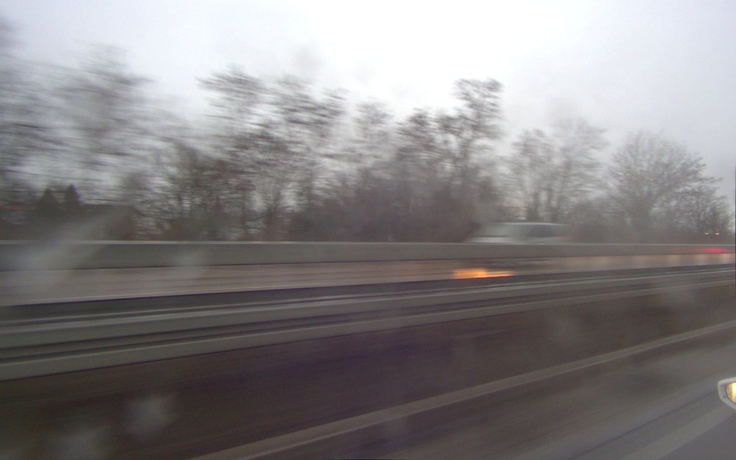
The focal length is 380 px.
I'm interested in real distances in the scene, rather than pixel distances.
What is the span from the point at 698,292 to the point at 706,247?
148 cm

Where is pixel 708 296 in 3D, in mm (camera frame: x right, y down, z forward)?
(7589, 1384, 8489)

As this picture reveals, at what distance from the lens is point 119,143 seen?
15730mm

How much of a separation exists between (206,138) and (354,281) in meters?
15.9

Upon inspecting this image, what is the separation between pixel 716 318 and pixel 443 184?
25736mm

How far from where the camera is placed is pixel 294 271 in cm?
353

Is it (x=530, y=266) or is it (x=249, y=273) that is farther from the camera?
(x=530, y=266)

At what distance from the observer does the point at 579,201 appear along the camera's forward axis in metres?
35.9

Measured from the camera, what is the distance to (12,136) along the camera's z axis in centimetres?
1477

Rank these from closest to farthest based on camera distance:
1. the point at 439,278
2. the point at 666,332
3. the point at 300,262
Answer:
the point at 300,262, the point at 439,278, the point at 666,332

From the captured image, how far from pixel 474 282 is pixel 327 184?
17455mm

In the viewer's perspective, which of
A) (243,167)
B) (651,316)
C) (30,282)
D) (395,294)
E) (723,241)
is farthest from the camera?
(243,167)

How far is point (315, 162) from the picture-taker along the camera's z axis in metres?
20.4

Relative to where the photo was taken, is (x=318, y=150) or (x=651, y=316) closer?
(x=651, y=316)

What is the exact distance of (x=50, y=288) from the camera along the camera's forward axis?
260cm

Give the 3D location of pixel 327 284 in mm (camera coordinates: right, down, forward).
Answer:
(-487, 558, 4251)

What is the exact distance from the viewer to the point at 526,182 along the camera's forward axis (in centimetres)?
3032

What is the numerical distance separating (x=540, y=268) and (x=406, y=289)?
2952 mm

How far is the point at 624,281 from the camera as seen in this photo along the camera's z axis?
596 centimetres

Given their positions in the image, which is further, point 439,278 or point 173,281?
point 439,278

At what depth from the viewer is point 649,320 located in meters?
6.04

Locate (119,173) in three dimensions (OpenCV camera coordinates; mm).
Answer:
(-11064, -2506, 16636)

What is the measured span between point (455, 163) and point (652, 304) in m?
22.7
